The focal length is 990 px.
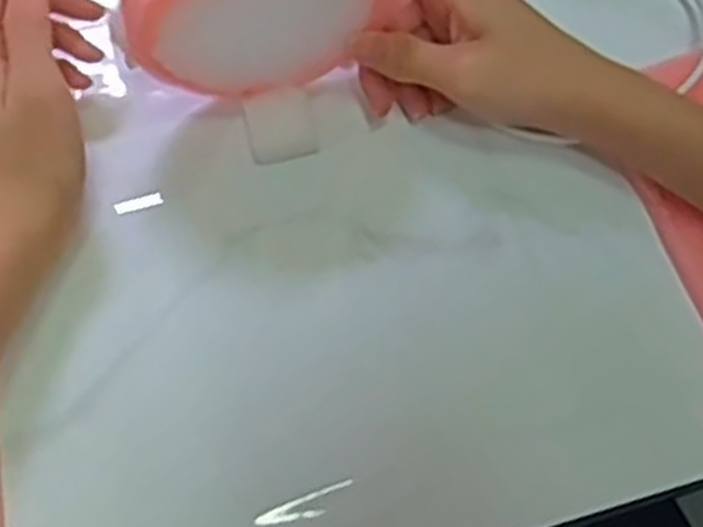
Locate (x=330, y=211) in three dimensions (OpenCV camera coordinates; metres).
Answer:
(-0.009, -0.022, 0.421)

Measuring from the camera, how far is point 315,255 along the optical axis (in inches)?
16.41

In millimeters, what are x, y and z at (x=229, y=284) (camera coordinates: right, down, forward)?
(-51, 9, 413)

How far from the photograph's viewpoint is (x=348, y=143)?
0.431 metres

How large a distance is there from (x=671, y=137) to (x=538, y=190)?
62mm

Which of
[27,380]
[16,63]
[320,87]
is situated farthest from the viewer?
[320,87]

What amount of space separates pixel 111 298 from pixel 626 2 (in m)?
0.273

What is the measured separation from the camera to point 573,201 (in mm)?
424

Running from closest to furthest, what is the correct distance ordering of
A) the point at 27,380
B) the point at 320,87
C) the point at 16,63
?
the point at 16,63 < the point at 27,380 < the point at 320,87

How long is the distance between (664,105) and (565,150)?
58mm

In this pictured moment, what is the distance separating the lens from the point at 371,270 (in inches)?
16.43

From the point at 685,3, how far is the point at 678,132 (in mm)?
107

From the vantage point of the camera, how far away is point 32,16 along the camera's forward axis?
355 millimetres

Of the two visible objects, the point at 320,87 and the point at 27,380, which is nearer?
the point at 27,380

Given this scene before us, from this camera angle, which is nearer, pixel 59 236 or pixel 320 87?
pixel 59 236

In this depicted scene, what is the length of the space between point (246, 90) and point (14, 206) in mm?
107

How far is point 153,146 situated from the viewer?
0.418 m

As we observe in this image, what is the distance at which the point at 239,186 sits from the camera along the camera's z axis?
0.418 metres

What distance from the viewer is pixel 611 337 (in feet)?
1.344

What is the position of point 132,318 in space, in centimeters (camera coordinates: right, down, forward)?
(-9.1, 2.2, 40.5)

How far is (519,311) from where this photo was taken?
415 millimetres

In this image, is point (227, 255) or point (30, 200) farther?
point (227, 255)

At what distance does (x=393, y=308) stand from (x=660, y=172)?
12.0 cm
